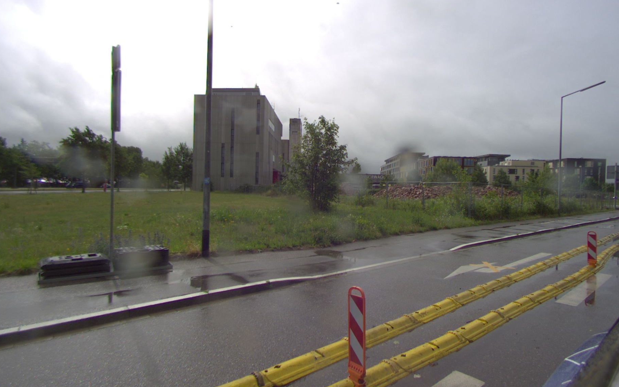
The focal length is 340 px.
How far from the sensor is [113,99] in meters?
5.21

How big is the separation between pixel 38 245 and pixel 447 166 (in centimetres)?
7376

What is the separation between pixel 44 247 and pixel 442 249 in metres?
9.29

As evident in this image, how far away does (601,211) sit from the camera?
3023cm

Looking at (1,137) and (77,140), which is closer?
(77,140)

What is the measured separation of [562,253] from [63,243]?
38.1ft

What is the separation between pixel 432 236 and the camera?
11043mm

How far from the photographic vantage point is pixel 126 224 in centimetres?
1139

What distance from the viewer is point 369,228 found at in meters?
11.1

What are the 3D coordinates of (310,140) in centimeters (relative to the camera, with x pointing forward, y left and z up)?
(1928, -4, 295)

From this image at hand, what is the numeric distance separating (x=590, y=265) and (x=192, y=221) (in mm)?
11280

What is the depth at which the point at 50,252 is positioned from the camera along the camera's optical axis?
6.25 metres

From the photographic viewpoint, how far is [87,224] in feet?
39.5

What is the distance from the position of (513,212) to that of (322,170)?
11396 millimetres

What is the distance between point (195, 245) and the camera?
24.4ft

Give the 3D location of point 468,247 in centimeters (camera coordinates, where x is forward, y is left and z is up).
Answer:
(961, -452, -147)

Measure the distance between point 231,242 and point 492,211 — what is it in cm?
1513

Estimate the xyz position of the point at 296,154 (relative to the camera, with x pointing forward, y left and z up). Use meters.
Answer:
(18.30, 0.69, 2.06)

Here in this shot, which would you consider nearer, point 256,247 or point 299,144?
point 256,247

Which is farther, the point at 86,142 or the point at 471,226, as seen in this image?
the point at 86,142

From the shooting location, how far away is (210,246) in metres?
7.29

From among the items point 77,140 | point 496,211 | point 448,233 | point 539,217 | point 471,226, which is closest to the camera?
point 448,233

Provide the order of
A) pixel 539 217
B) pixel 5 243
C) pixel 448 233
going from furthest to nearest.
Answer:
pixel 539 217
pixel 448 233
pixel 5 243
